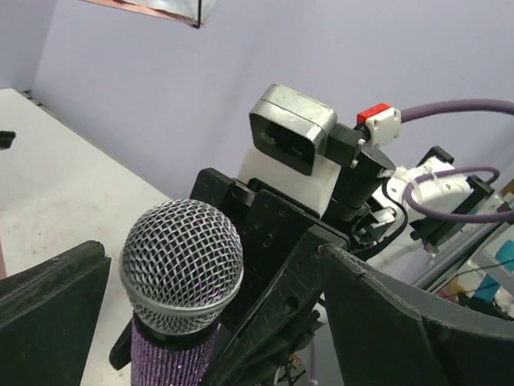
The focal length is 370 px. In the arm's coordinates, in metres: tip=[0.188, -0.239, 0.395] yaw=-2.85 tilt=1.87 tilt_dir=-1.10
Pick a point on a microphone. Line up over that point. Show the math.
Microphone: pixel (181, 254)
Where the gripper would land: (211, 249)
Error right in the image ~ -0.013 m
Error up in the image ~ -0.015 m
Image right, in the arm's axes = (cos(yaw), sin(yaw)) = (cos(-2.85), sin(-2.85)) = (-0.958, -0.287)
Image up, in the arm's axes = (-sin(yaw), cos(yaw)) = (0.287, -0.958)
Move = error right * image right + error up * image up = -0.013 * (-0.958, -0.287) + (-0.015) * (0.287, -0.958) = (0.008, 0.018) m
New position = tip + move = (0.188, -0.239) + (0.008, 0.018) = (0.196, -0.221) m
Distance to move = sqrt(0.008**2 + 0.018**2) = 0.01970 m
Lined up before the move (within 0.02 m)? 0.01970 < 0.02, so yes
